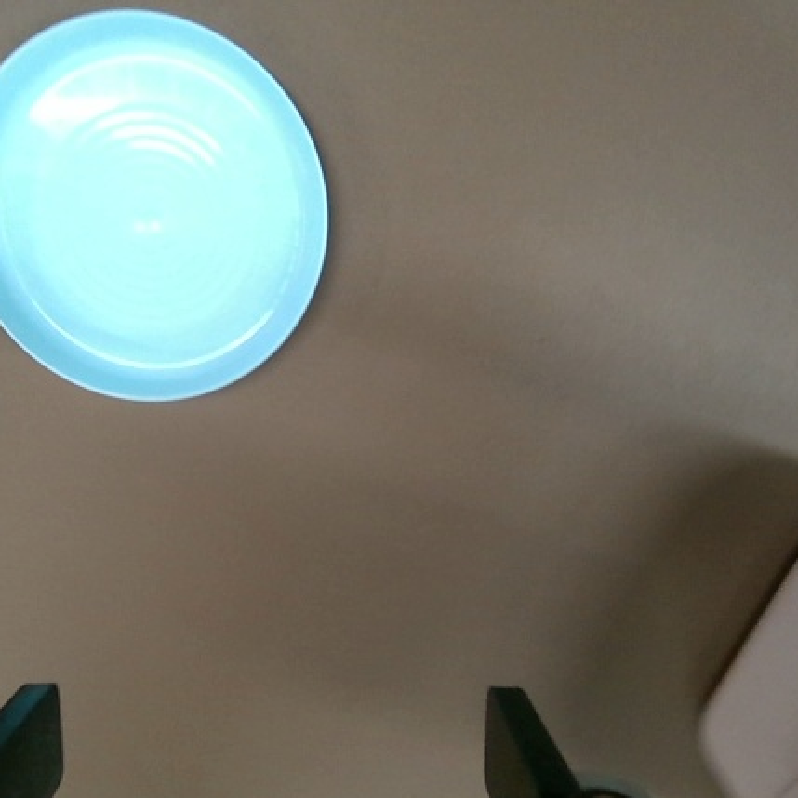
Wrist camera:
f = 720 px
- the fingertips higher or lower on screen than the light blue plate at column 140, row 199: Lower
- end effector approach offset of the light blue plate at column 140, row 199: 0.22m
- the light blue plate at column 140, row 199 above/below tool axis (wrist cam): Up 0.17m
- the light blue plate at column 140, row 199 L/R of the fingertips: Left
